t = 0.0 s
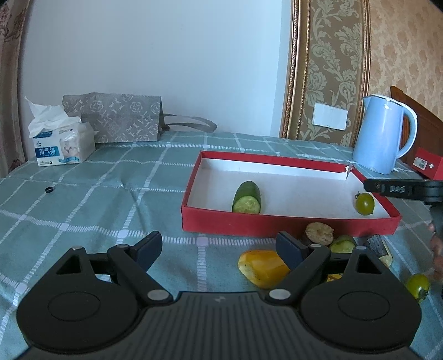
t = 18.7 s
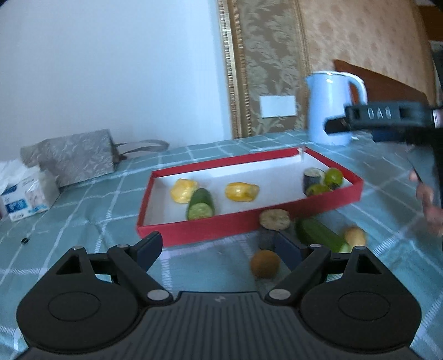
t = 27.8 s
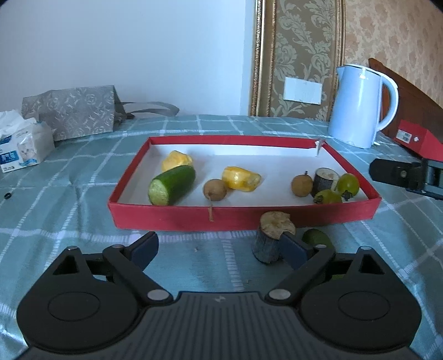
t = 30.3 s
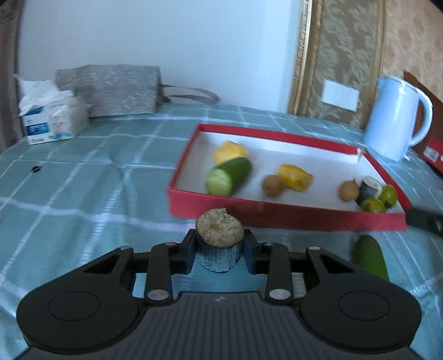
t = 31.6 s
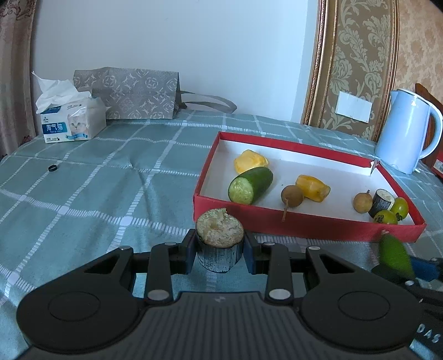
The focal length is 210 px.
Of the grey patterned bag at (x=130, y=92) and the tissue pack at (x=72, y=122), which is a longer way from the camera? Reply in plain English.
Looks like the grey patterned bag.
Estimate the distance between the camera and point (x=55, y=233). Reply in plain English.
Roughly 16.0 cm.
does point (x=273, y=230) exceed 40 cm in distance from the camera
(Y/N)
N
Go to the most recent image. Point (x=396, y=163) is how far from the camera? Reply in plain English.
Somewhere near 42.4 cm.
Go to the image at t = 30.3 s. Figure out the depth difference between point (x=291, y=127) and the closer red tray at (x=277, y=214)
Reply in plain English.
Looks like 30.8 cm.
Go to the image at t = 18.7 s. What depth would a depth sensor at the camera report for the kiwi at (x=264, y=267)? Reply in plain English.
17.2 cm or so.
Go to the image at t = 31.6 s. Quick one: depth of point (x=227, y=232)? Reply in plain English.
13.2 cm, roughly.
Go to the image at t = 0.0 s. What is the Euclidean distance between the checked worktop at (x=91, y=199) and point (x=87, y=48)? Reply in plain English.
approx 75.7 cm
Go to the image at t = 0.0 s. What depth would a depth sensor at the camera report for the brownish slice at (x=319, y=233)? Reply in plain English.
About 19.6 cm.
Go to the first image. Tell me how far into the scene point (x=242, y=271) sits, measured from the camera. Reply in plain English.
Roughly 17.5 cm.
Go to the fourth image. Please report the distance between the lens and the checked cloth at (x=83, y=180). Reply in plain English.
Roughly 22.7 cm from the viewpoint.
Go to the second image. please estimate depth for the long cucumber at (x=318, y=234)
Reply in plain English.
Somewhere near 18.2 cm.
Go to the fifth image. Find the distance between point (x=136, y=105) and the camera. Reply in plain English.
Estimated at 43.9 cm.
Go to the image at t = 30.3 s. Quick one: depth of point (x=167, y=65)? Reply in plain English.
It's about 64.2 cm away.
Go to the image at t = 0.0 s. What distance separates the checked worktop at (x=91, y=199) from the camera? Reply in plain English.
Its depth is about 25.9 cm.
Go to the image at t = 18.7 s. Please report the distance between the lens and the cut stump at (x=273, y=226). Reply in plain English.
About 20.4 cm from the camera.
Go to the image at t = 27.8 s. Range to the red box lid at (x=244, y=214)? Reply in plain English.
Roughly 18.5 cm from the viewpoint.
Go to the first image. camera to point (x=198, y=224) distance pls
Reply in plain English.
It's about 22.1 cm away.
